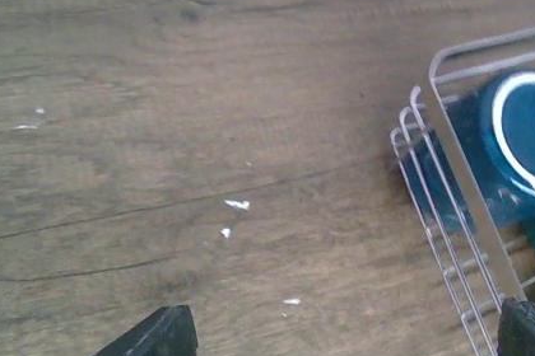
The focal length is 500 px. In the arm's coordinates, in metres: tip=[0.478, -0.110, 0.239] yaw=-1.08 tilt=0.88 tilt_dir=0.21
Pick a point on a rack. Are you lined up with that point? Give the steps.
Rack: at (454, 160)
Going straight down, the gripper lands at: (226, 354)
Offset right in the image ≈ 0.097 m
Offset up in the image ≈ 0.091 m
Image right, in the arm's axes = (cos(yaw), sin(yaw)) = (cos(-1.08), sin(-1.08)) = (0.471, -0.882)
Image up, in the arm's axes = (-sin(yaw), cos(yaw)) = (0.882, 0.471)
Move = offset right · image right + offset up · image up = 0.097 · (0.471, -0.882) + 0.091 · (0.882, 0.471) = (0.126, -0.043) m
New position = tip + move = (0.478, -0.110) + (0.126, -0.043) = (0.604, -0.153) m
Length of the move = √(0.126² + (-0.043)²) = 0.133 m
Lined up (within 0.02 m)? 0.133 ≥ 0.02, so no
